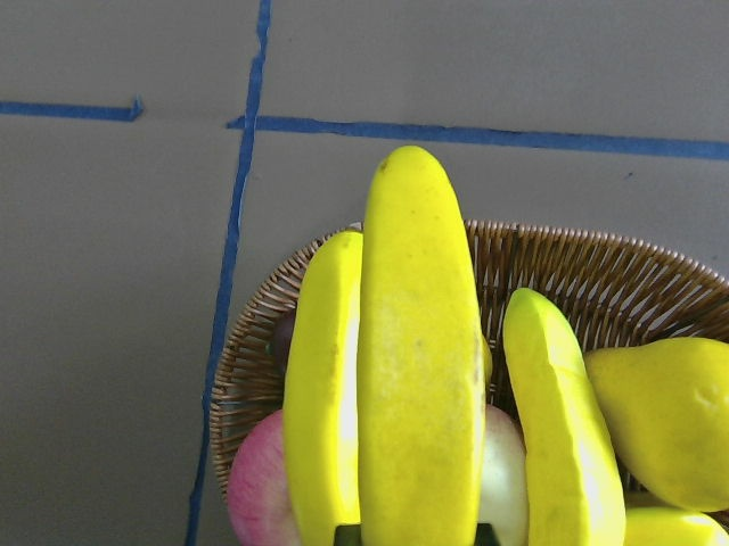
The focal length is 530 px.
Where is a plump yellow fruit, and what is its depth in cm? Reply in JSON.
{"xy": [573, 478], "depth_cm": 22.2}
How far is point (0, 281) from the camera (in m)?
0.40
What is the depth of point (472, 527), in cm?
10.4
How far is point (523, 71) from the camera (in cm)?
32.3
